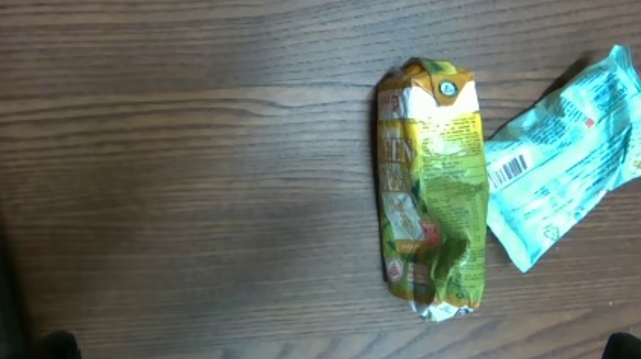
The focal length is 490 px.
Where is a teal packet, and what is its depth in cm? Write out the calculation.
Location: (588, 141)
Edge pixels: (533, 104), (600, 198)
Size in pixels = √((600 - 533)² + (198 - 104)²) = 115 px
Physical size ≈ 7.1 cm
Depth = focal length · physical size / size in pixels = 490 · 7.1 / 115 = 30.3 cm
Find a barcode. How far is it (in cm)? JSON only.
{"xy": [514, 168], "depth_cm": 29.4}
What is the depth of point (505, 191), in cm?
29.6
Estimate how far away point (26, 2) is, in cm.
26.9
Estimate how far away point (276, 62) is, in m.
0.29
